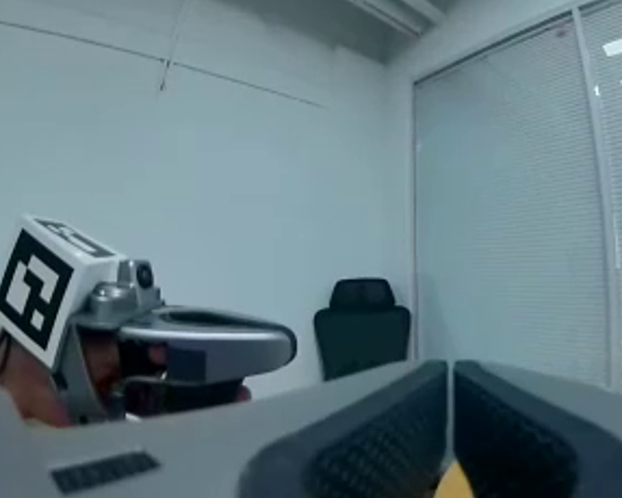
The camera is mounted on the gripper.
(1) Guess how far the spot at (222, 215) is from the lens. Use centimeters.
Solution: ~167.9 cm
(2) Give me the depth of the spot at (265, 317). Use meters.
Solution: ~1.745 m
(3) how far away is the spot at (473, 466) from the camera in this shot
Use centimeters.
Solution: ~8.5 cm
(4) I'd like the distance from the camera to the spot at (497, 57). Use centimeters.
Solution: ~129.1 cm
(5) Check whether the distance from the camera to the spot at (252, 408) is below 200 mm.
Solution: yes
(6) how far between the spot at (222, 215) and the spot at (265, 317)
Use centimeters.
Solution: ~54.0 cm
